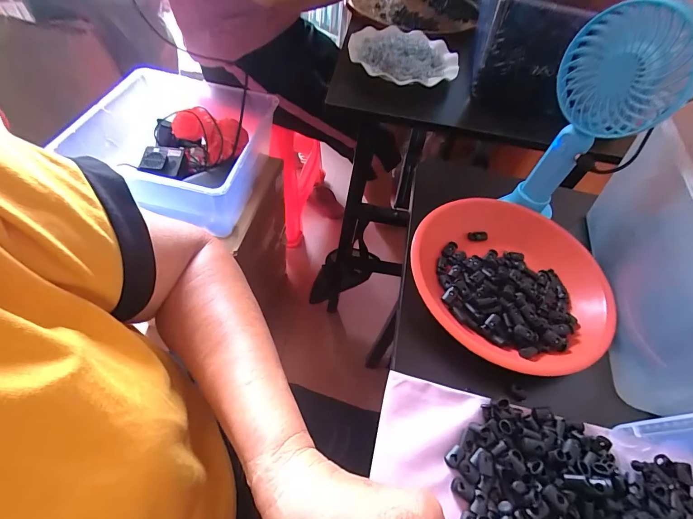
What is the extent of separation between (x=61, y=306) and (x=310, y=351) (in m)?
0.950

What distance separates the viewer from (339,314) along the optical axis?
3.674 feet

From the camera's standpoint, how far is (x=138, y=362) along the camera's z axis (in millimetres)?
227

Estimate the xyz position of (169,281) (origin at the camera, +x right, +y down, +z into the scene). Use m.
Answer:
(-0.143, 0.018, 0.285)

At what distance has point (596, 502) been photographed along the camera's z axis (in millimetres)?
241

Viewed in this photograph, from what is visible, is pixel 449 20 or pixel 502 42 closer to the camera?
pixel 502 42

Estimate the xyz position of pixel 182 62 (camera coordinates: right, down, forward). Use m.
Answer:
(-0.557, -0.670, 1.194)

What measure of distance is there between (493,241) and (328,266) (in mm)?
587

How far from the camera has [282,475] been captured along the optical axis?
195mm

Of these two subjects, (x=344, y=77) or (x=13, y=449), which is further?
(x=344, y=77)

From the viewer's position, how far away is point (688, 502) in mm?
251

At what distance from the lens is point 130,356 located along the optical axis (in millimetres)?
223

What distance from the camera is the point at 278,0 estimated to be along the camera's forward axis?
0.622m

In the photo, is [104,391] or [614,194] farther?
[614,194]

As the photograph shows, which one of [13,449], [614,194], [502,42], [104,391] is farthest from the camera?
[502,42]

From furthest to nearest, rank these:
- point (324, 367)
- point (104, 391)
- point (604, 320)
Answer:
point (324, 367) → point (604, 320) → point (104, 391)

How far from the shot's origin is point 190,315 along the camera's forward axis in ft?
0.916

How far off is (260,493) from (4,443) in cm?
11.8

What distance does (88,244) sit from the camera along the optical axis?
8.21 inches

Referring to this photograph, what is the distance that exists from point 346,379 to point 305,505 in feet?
2.976

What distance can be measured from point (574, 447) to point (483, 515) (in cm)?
8.8

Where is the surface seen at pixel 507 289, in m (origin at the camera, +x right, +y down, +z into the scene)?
(0.153, 0.029, 0.333)

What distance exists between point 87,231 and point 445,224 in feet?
1.031
